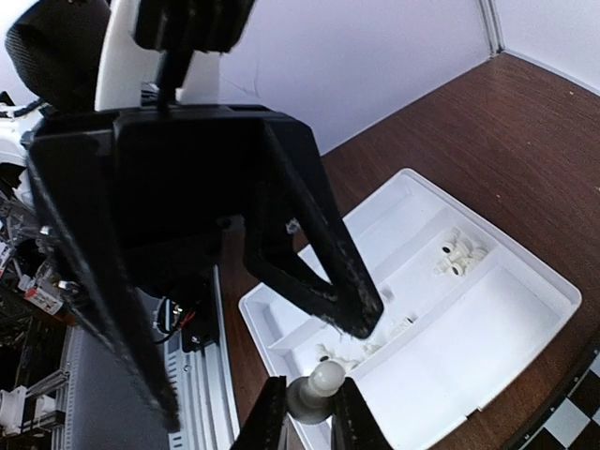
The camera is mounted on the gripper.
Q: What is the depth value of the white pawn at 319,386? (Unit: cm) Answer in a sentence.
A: The camera sees the white pawn at 319,386 at a depth of 7.6 cm.
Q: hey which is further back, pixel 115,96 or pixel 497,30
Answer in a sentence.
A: From the camera's viewpoint, the farther of pixel 115,96 and pixel 497,30 is pixel 497,30.
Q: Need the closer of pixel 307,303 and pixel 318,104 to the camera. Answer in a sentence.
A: Of pixel 307,303 and pixel 318,104, the camera is closer to pixel 307,303.
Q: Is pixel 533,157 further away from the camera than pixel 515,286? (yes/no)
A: yes
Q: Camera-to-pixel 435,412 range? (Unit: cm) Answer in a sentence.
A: Pixel 435,412 appears at a camera distance of 24.2 cm.
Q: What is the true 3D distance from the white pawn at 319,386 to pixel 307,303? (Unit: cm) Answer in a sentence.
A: Going straight from the white pawn at 319,386 to pixel 307,303 covers 3.9 cm.
